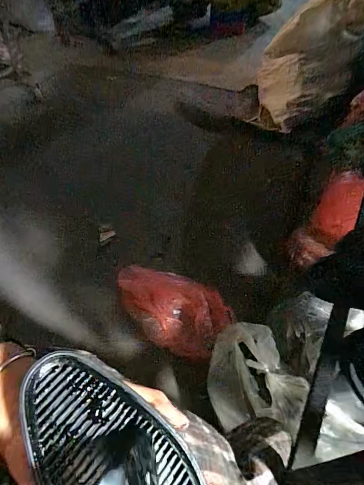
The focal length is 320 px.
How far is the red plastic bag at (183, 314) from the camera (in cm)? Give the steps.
Endpoints: (122, 268), (232, 323)
Actual span ≈ 35.3 cm
Apparent span = √((232 − 122)² + (323 − 268)²) = 123 px
Depth = focal length × actual span ÷ apparent span = 320 × 35.3 ÷ 123 = 91.8 cm
